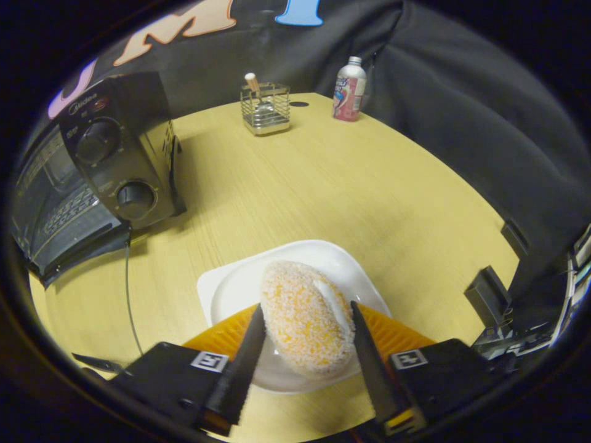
- what is distance between the white plate at (232, 285) and the spot at pixel (173, 104)
Roughly is fine.
- Close to 62cm.
- What's the camera depth reading for the white plate at (232, 285)? Roughly is fine.
- It's roughly 16cm from the lens.
- What's the range from the camera to the pink bottle at (349, 89)? Roughly is fine.
- Close to 34cm.
- please estimate depth for the spot at pixel (189, 274)
Roughly is fine.
- 17cm.
- distance camera the spot at pixel (319, 146)
Roughly is fine.
- About 34cm from the camera.
